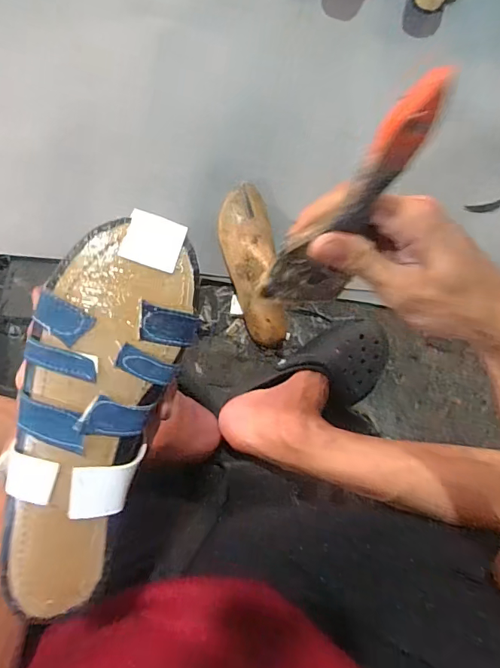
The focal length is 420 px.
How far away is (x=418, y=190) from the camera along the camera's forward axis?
689 millimetres

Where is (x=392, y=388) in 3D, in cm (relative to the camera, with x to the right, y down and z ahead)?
(21.4, 7.3, 68.9)

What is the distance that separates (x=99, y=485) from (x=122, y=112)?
1.923 ft

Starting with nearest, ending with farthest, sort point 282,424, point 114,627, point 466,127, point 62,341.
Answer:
point 62,341
point 114,627
point 282,424
point 466,127

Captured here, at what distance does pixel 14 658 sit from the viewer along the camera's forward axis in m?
0.352

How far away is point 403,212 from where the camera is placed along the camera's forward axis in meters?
0.257

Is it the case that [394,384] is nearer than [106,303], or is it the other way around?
[106,303]

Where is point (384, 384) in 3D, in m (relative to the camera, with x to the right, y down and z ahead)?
(0.201, 0.066, 0.686)

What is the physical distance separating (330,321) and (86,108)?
51.7 centimetres

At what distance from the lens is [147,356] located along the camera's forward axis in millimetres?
255

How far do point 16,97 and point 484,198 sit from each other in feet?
2.486

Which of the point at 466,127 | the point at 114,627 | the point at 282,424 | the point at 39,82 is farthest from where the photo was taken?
the point at 466,127

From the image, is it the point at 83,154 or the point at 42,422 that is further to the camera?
the point at 83,154

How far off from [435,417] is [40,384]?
23.85 inches

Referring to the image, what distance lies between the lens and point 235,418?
1.829 ft

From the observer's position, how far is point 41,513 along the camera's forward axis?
0.835 ft

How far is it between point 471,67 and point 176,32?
48.1 centimetres

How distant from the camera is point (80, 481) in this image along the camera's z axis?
10.00 inches

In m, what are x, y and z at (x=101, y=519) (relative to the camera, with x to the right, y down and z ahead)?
(-0.091, 0.106, 0.264)

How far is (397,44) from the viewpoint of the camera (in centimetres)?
65.3

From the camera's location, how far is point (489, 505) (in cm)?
44.0

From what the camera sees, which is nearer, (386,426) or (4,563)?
(4,563)

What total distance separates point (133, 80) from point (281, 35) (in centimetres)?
25.8
